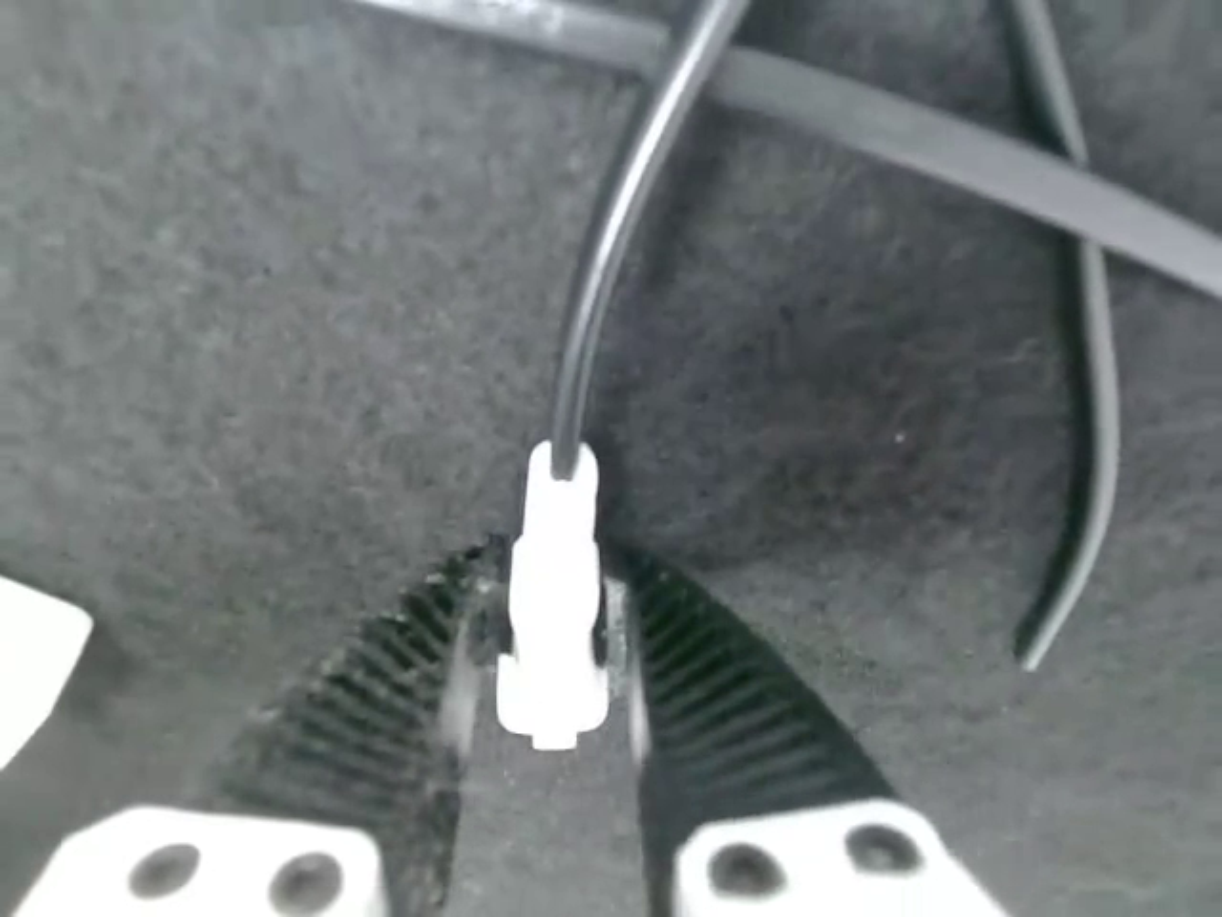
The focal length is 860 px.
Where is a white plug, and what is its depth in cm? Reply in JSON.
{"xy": [554, 682], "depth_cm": 11.7}
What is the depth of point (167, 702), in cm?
16.2
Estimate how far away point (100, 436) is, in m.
0.117
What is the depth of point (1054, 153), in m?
0.082
